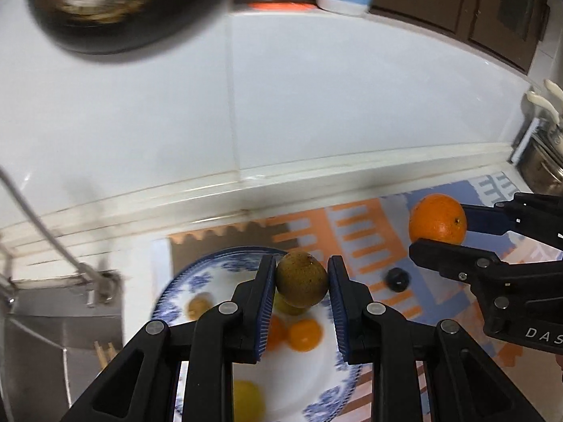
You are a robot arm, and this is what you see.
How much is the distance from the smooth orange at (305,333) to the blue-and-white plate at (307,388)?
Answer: 2 in
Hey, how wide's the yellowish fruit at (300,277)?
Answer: 1 in
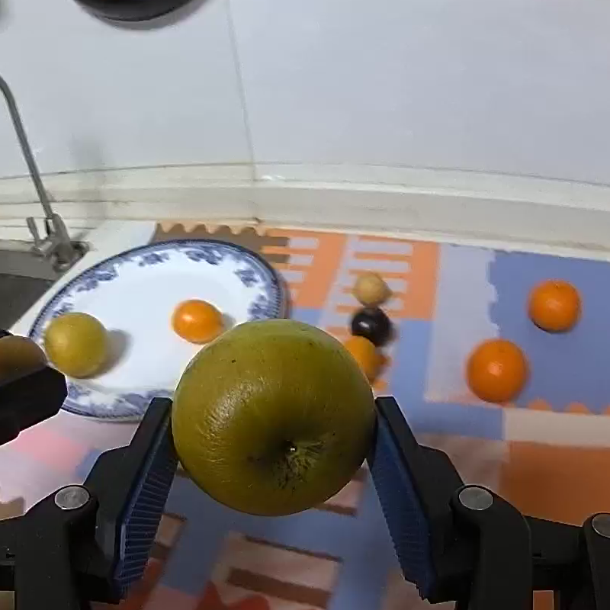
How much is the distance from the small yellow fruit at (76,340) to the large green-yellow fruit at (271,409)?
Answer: 10 in
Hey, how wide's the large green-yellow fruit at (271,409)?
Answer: 2 in
